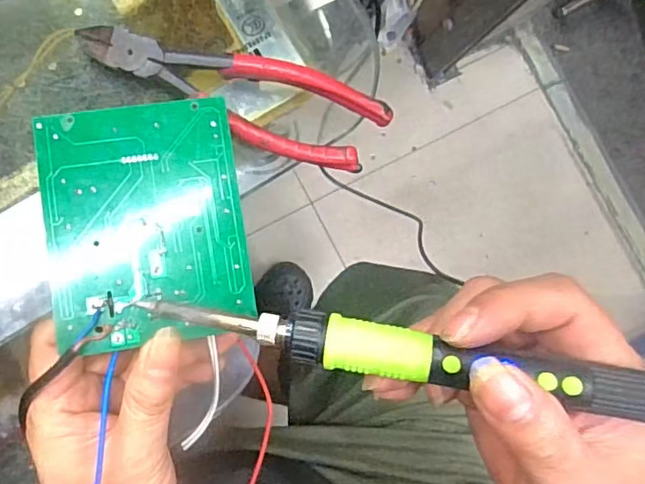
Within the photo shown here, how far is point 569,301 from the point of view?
0.224 metres

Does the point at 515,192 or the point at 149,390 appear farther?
the point at 515,192

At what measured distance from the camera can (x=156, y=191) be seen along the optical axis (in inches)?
10.11

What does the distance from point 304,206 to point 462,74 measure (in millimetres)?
477

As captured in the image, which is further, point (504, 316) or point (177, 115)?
point (177, 115)

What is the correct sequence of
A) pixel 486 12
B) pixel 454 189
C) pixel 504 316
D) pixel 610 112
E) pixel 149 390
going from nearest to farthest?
pixel 504 316 → pixel 149 390 → pixel 486 12 → pixel 454 189 → pixel 610 112

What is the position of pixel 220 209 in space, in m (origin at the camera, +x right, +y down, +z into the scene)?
(-0.049, -0.016, 0.263)

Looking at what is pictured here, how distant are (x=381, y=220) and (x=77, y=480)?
0.948 metres

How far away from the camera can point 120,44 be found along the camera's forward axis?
0.263 meters

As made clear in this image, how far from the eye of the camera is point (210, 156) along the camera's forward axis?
26.5cm

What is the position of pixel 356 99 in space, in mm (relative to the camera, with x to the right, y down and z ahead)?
(15, -70, 281)

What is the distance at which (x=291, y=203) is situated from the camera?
1.114 m

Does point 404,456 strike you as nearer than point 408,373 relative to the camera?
No

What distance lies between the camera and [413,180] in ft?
4.017

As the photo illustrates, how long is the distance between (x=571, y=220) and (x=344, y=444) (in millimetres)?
994

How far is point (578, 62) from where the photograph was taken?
1.567m

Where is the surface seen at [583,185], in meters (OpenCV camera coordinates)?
(0.566, -0.127, 1.349)

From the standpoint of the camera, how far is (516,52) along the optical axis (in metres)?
1.336

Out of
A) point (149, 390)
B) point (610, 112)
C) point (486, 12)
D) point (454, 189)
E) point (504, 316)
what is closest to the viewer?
point (504, 316)

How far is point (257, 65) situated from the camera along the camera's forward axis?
0.273 metres

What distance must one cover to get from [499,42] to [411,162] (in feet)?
1.206

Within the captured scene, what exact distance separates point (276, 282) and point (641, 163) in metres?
1.090

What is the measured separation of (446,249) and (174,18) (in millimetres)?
1016
